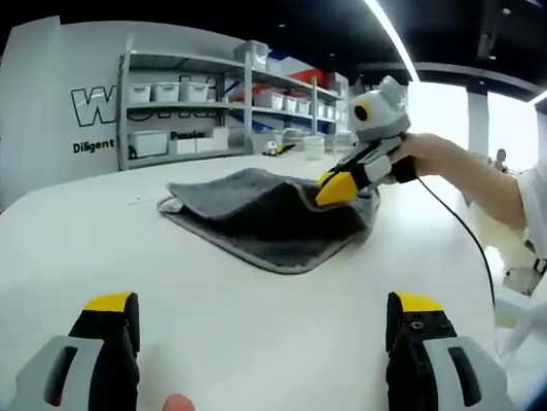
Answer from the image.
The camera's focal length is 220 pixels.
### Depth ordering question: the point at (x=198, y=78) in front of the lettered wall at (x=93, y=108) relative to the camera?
no

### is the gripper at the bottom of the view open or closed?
it's open, with its two yellow-tipped fingers spread wide apart.

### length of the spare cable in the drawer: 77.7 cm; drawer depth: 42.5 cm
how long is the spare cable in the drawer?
77.7 cm

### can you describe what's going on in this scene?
a dark grey cloth lies partly folded on a big white table, and someone on the right is using a yellow-tipped hand-held gripper on it. behind the table there are metal shelves holding white bins, next to a white wall with lettering. two more yellow-tipped gripper fingers show at the bottom of the view.

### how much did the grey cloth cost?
can't tell that from a photo.

